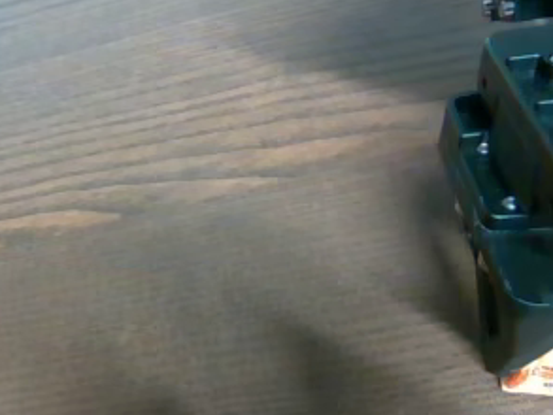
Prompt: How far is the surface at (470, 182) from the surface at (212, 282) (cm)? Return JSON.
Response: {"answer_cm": 11.8}

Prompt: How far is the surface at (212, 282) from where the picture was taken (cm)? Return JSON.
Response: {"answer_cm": 25.0}

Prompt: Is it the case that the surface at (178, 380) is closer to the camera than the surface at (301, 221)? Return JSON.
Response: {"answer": true}

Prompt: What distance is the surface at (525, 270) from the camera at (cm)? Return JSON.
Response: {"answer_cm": 15.4}

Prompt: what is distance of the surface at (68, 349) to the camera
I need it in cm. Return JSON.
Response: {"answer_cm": 23.5}

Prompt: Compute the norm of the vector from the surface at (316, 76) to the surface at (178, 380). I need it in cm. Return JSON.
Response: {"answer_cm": 17.1}

